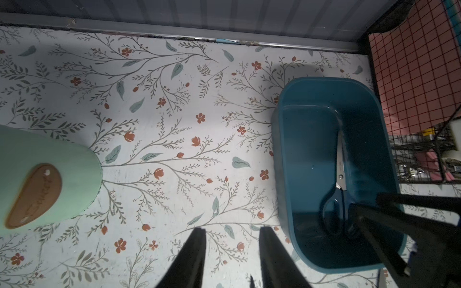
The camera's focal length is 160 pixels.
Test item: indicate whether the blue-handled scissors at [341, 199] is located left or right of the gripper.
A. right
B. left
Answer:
A. right
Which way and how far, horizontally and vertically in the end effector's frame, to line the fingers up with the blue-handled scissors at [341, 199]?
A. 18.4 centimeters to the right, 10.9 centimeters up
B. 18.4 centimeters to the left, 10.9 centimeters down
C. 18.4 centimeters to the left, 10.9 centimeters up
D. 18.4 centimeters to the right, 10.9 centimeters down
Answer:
D. 18.4 centimeters to the right, 10.9 centimeters down
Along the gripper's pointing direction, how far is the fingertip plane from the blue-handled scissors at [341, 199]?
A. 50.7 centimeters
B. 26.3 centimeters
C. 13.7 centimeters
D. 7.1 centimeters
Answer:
C. 13.7 centimeters
